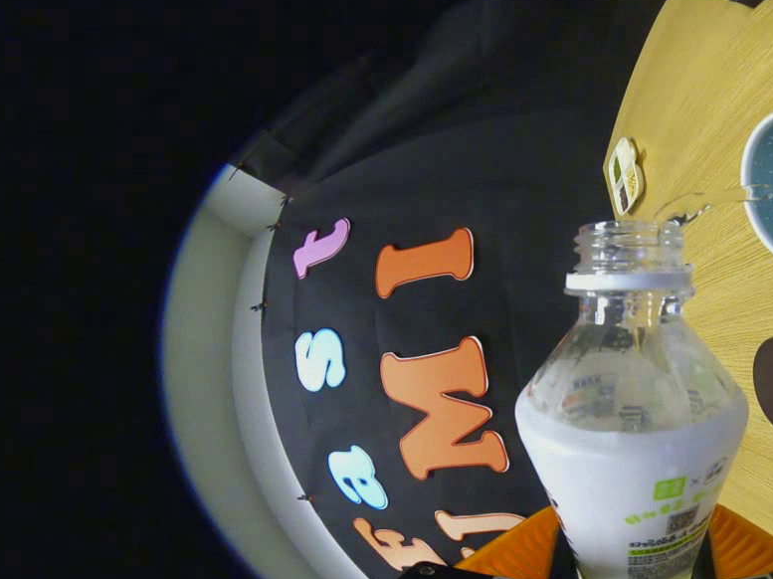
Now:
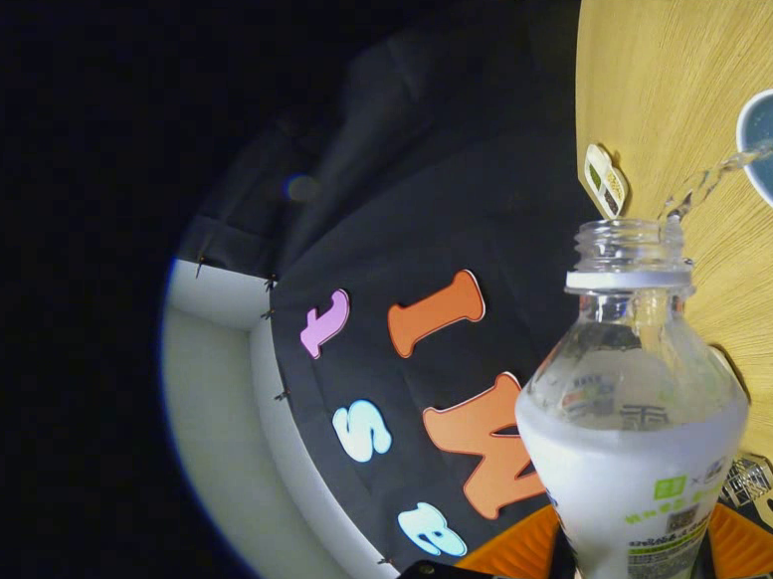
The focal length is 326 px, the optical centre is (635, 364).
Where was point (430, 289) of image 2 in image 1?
[427, 238]
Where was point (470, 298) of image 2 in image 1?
[461, 256]
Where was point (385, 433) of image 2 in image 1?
[341, 367]
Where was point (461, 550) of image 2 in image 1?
[381, 503]
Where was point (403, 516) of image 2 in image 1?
[334, 456]
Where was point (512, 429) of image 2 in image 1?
[467, 398]
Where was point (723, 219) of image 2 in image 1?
[721, 240]
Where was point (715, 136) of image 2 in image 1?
[742, 155]
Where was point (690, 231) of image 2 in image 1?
[689, 243]
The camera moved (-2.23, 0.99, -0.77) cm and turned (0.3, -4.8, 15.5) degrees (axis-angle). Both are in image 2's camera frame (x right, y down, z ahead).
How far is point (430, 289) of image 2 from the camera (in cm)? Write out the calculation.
Same point in image 1: (427, 238)
Lens distortion: too large to triangulate
Depth by eye: about 71.5 cm
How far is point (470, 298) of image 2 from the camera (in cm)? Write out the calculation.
Same point in image 1: (461, 256)
Lens distortion: too large to triangulate
Depth by eye: about 72.7 cm
